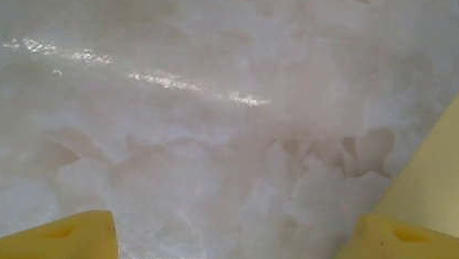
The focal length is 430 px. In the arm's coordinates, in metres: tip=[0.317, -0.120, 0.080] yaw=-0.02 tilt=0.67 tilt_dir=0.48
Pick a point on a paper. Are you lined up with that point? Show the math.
Paper: pixel (458, 160)
Where the gripper would land if it went straight down: (124, 150)
Offset right in the picture ≈ 0.206 m
Offset up in the picture ≈ -0.041 m
Picture right, in the arm's axes = (cos(yaw), sin(yaw)) = (cos(-0.02), sin(-0.02)) = (1.000, -0.020)
Picture up, in the arm's axes = (-sin(yaw), cos(yaw)) = (0.020, 1.000)
Move = offset right × picture right + offset up × picture up = 0.206 × (1.000, -0.020) + (-0.041) × (0.020, 1.000) = (0.205, -0.045) m
New position = tip + move = (0.317, -0.120) + (0.205, -0.045) = (0.522, -0.165) m
Length of the move = √(0.205² + (-0.045)²) = 0.210 m
Lined up (within 0.02 m)? 0.210 ≥ 0.02, so no
